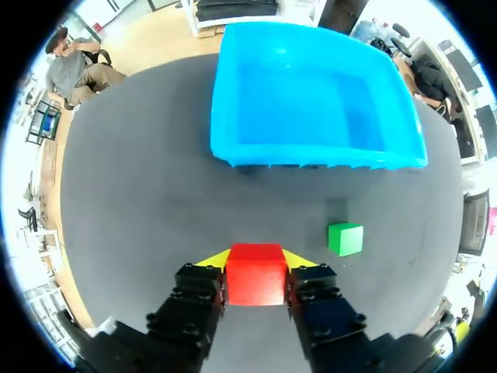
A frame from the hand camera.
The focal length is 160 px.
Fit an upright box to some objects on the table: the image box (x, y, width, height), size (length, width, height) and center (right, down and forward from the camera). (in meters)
- green cube: [328, 223, 35, 33], [0.032, 0.031, 0.029], [0.104, 0.056, 0.150] m

